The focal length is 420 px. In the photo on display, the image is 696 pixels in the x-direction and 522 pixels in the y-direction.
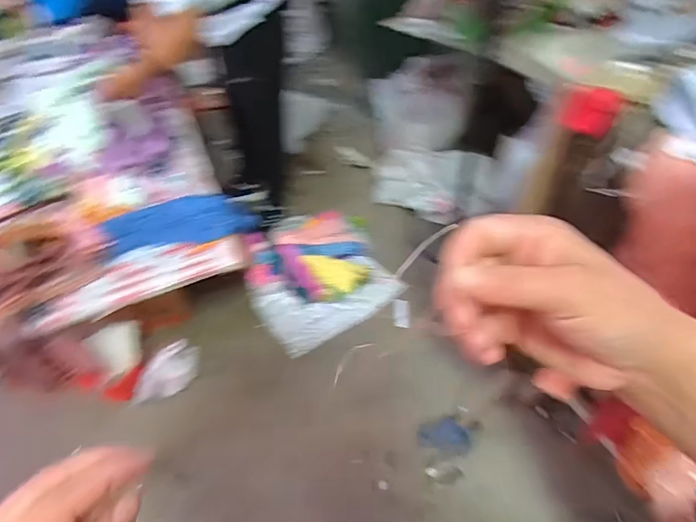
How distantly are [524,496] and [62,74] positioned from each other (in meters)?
2.03

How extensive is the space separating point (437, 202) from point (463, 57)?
610 mm

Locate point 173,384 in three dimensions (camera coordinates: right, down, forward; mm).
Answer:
(-558, 396, 1343)

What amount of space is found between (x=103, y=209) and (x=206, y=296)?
1.857 ft

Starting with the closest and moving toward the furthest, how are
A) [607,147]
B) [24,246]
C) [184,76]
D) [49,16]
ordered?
[607,147] → [24,246] → [49,16] → [184,76]

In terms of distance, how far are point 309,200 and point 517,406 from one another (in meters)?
1.25

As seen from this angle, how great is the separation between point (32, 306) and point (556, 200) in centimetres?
105.4

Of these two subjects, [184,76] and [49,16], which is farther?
[184,76]

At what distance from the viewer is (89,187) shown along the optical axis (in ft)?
3.73

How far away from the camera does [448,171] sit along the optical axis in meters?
1.75

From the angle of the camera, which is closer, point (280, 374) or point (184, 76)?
point (280, 374)

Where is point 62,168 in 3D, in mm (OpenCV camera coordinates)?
(-844, -273, 1239)

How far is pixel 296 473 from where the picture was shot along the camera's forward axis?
109.6 centimetres

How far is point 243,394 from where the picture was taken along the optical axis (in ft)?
4.82

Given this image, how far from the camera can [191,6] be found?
122.0 cm

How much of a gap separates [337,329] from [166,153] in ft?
2.65

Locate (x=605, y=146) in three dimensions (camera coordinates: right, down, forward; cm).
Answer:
(32.8, -14.6, 53.6)

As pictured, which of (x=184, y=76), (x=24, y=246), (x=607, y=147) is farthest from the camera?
(x=184, y=76)

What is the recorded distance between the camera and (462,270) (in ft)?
0.68

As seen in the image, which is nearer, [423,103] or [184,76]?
[423,103]

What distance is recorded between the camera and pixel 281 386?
57.07 inches

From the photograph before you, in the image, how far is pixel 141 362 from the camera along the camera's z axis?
1.41 meters

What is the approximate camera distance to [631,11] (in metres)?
1.55
